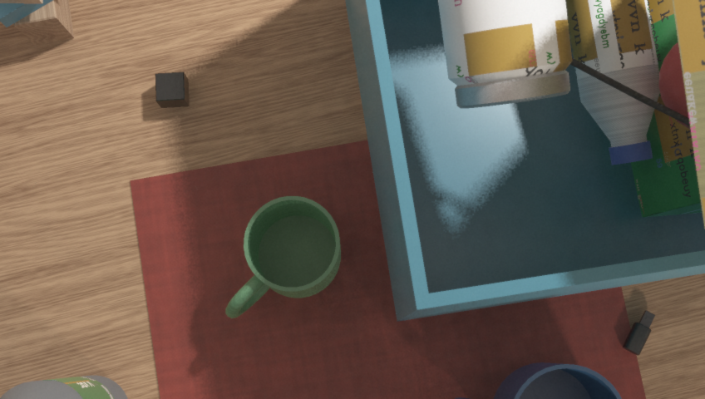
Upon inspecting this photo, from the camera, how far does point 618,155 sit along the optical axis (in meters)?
0.684

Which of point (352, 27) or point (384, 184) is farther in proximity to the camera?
point (352, 27)

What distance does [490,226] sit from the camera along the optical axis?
0.753 meters

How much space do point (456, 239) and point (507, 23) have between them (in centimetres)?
24.0

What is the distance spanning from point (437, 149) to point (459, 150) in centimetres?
1.8

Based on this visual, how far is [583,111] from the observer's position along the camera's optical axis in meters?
0.768

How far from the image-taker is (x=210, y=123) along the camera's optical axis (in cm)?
77.0

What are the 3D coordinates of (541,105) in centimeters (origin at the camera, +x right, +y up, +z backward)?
(15.7, 7.8, -76.9)

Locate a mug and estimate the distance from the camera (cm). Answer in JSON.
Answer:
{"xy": [288, 252], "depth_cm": 74.8}

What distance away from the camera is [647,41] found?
66.8cm

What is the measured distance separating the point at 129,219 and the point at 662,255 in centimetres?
43.5

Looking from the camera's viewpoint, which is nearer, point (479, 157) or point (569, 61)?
point (569, 61)

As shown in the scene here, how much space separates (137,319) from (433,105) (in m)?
0.298

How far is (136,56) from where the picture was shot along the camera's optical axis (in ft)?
2.556

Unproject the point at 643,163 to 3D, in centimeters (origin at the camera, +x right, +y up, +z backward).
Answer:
(22.4, 2.8, -71.4)

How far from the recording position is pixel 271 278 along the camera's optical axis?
0.744 meters

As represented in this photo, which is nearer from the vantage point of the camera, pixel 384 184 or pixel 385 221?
pixel 384 184

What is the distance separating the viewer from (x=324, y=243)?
0.749 meters

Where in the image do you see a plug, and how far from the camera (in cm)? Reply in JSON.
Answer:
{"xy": [638, 334], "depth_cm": 73.1}
